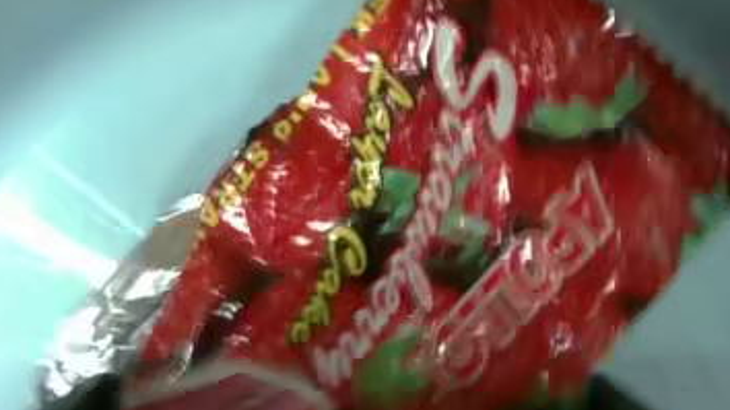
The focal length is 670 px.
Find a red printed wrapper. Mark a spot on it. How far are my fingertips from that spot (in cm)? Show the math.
Where the fingertips would meet: pixel (345, 408), depth ≈ 9.5 cm
Red printed wrapper: pixel (462, 207), depth ≈ 8.2 cm
Ahead = object depth - fingertip depth = 8.2 - 9.5 = -1.3 cm
Right of the fingertips ≈ 1.5 cm
Down from the fingertips ≈ -2.9 cm
Total distance = √(ahead² + right² + down²) = √((-1.3)² + 1.5² + (-2.9)²) = 3.5 cm
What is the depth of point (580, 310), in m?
0.086
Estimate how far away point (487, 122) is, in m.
0.082
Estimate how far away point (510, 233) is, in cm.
8.3
